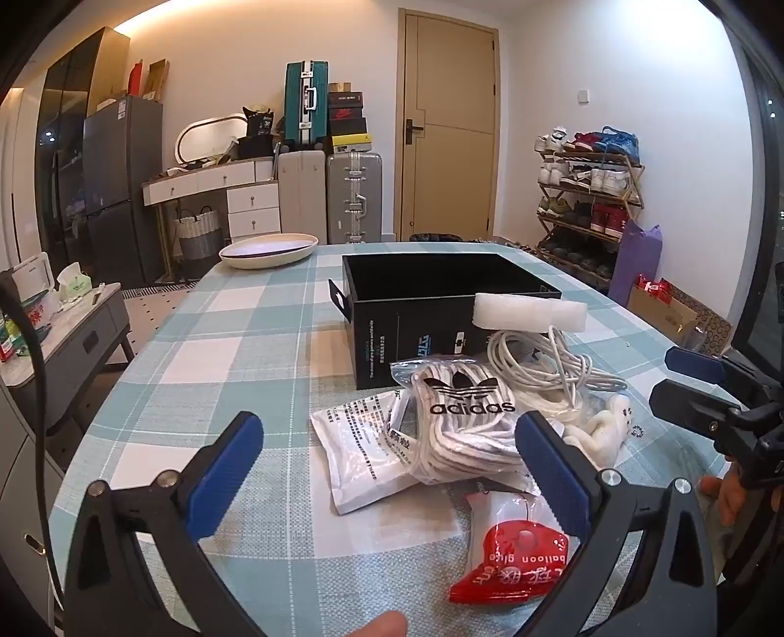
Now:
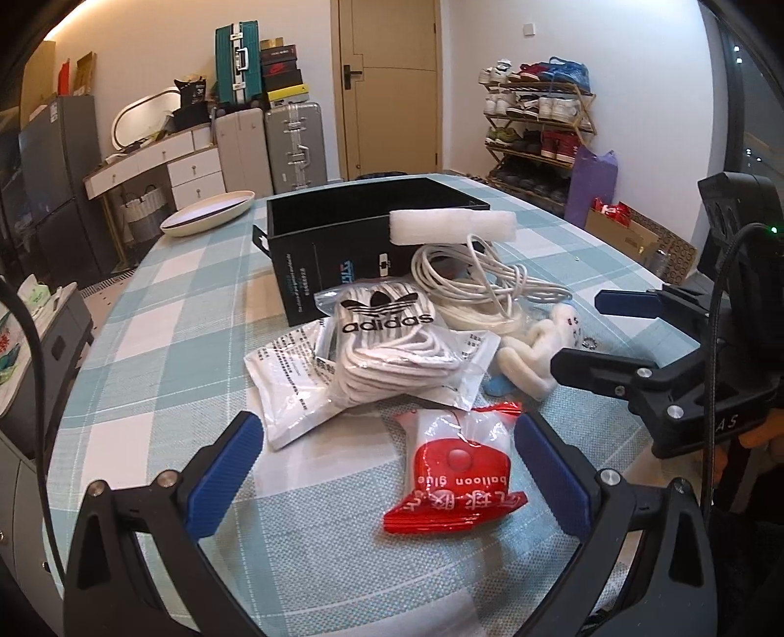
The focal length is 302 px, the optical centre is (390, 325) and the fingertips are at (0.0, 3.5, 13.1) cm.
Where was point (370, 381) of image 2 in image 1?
[455, 464]
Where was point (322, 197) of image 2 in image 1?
[400, 263]
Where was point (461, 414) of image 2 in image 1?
[530, 498]
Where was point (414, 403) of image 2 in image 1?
[485, 484]
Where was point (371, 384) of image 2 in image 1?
[456, 467]
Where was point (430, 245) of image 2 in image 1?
[510, 330]
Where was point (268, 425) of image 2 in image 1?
[333, 488]
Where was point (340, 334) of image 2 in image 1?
[425, 413]
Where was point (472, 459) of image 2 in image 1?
[537, 539]
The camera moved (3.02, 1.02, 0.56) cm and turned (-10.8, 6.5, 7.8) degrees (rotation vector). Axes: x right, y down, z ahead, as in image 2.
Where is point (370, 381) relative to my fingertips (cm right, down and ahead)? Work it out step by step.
In image 1: (455, 464)
Lens distortion: too large to triangulate
Estimated depth ≈ 13.1 cm
Right of the camera = (x - centre x) · depth / focal length = (370 - 390) · 13.1 / 302 = -0.9 cm
Down from the camera = (y - centre y) · depth / focal length = (381 - 325) · 13.1 / 302 = 2.4 cm
From the fingertips = (right, down, depth) - fingertips = (-0.9, 2.4, 13.1) - (0.0, 3.5, 13.1) = (-0.9, -1.1, 0.0) cm
Between the fingers? yes
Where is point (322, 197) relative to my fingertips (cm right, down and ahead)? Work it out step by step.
In image 1: (400, 263)
Lens distortion: too large to triangulate
Estimated depth ≈ 28.0 cm
Right of the camera ≈ -6.9 cm
Down from the camera ≈ -13.0 cm
From the fingertips = (right, down, depth) - fingertips = (-6.9, -13.0, 28.0) - (0.0, 3.5, 13.1) = (-6.9, -16.5, 14.9) cm
Between the fingers? no
